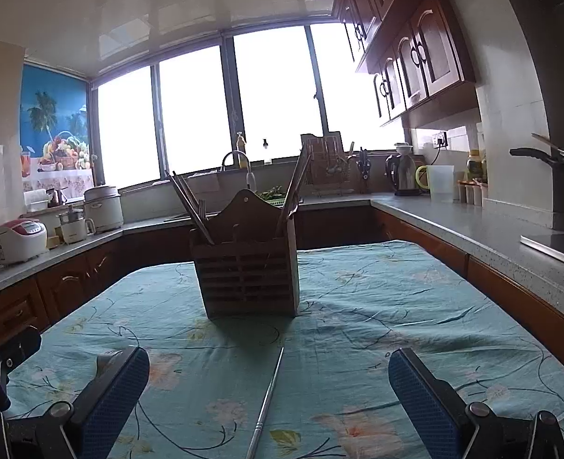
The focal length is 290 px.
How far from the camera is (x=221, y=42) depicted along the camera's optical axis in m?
1.807

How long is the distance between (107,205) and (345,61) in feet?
6.168

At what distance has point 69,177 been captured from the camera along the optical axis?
1701 mm

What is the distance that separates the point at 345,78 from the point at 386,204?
1.285m

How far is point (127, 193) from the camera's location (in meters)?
1.902

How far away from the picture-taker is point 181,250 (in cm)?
141.9

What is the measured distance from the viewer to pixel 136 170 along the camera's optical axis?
204.8 centimetres

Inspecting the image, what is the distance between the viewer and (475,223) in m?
0.594

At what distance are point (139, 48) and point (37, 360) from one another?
2330 millimetres

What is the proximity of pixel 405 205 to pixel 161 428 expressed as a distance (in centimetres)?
102.6

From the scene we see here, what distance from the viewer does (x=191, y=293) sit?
494 millimetres

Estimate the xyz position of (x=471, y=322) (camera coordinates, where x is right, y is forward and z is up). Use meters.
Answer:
(0.230, 0.278, -0.103)

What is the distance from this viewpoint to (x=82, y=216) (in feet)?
4.350

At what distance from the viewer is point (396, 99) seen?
1.377 meters

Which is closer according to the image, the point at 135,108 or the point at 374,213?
the point at 374,213

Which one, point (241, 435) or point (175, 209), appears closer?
point (241, 435)

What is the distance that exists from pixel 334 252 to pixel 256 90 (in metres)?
1.642

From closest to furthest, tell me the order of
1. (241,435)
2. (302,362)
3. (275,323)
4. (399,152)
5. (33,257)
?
1. (241,435)
2. (302,362)
3. (275,323)
4. (33,257)
5. (399,152)

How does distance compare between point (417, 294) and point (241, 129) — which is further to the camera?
point (241, 129)

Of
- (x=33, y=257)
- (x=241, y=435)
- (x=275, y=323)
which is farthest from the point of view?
(x=33, y=257)

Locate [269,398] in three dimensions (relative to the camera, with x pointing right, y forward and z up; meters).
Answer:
(-0.010, 0.217, -0.144)

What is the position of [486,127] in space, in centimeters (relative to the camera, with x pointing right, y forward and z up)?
(64.4, 69.9, 34.1)

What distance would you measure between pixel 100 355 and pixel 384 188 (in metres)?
1.718
